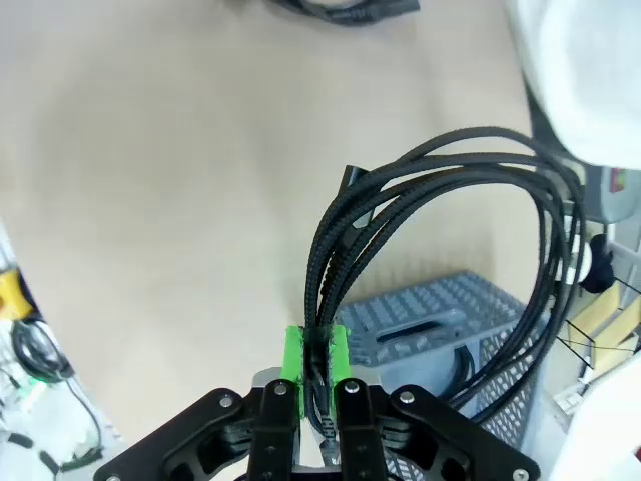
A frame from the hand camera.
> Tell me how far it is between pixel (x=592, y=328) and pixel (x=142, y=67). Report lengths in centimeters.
roughly 186.1 centimeters
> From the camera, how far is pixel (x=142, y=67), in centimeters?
It's roughly 27.1 centimeters from the lens.
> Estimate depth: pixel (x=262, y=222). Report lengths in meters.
The camera is 0.336 meters from pixel (x=262, y=222).
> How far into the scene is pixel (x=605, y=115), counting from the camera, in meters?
About 0.259 meters.
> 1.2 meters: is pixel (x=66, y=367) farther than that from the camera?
nope
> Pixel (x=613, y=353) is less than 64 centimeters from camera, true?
nope
